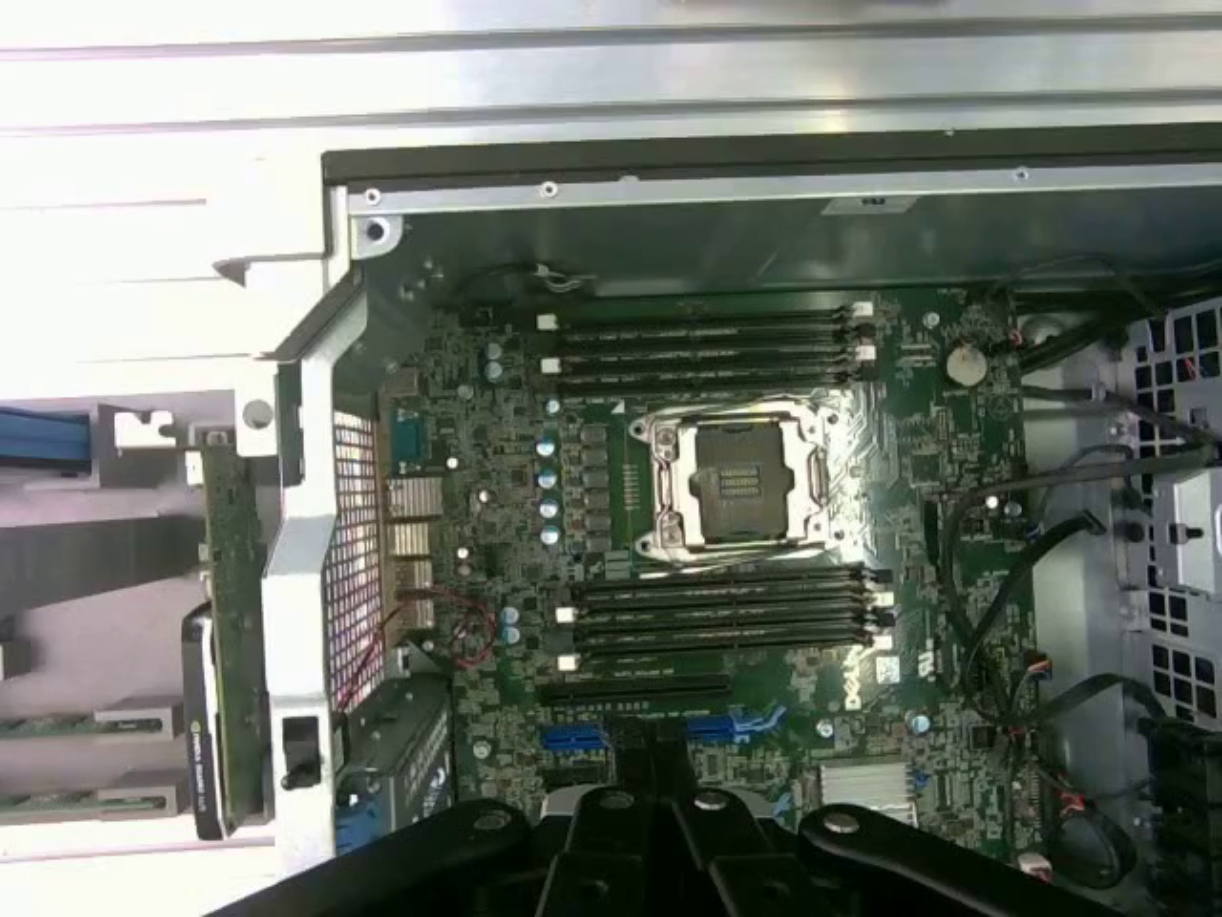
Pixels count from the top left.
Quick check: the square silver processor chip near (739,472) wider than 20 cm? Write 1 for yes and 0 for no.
0
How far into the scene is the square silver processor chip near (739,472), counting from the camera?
0.362 m.
